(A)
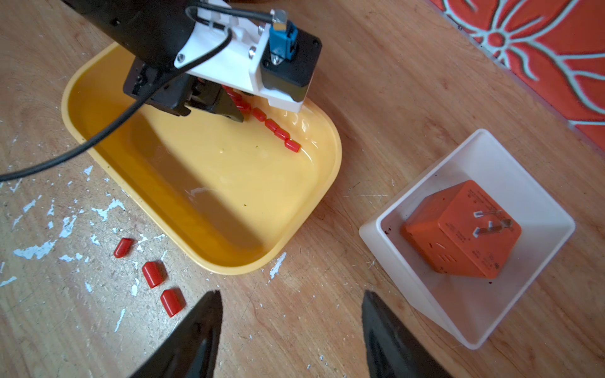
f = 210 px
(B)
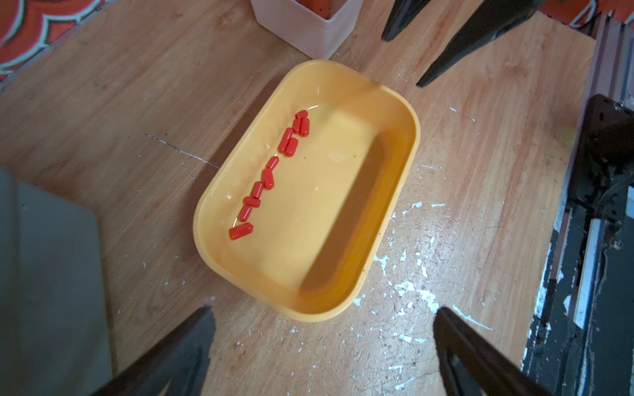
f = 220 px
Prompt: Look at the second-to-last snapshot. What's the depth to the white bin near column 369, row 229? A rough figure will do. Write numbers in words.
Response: nineteen centimetres

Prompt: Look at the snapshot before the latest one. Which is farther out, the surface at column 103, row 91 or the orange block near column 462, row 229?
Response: the surface at column 103, row 91

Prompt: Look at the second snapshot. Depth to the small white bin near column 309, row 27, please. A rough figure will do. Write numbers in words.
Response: thirty centimetres

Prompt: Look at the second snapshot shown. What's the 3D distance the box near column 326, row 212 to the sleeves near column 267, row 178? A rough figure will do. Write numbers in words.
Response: eight centimetres

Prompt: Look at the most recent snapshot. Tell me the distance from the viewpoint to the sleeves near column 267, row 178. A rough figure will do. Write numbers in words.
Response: twenty-eight centimetres

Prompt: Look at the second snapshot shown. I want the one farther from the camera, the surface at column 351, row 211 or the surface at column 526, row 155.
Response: the surface at column 526, row 155

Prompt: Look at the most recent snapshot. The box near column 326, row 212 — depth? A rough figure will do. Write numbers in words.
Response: twenty-eight centimetres

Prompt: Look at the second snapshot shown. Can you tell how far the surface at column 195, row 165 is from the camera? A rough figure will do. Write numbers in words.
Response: twenty-eight centimetres

